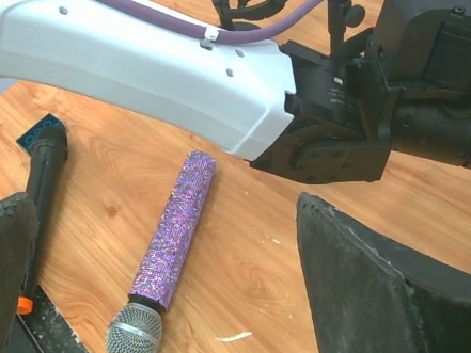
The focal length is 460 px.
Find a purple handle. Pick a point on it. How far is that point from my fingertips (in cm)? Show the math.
Where the fingertips would meet: pixel (160, 204), depth: about 14.9 cm
Purple handle: pixel (156, 278), depth: about 44.1 cm
Forward = object depth - fingertip depth = 44.1 - 14.9 = 29.2 cm
Right of the fingertips: about -1.6 cm
Down from the fingertips: about 10.7 cm
Total distance = sqrt(forward^2 + right^2 + down^2) = sqrt(29.2^2 + (-1.6)^2 + 10.7^2) = 31.1 cm
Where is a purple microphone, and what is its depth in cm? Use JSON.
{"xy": [135, 330], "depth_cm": 40.6}
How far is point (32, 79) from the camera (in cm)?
24.2
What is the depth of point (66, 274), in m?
0.516
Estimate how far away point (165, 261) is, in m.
0.454
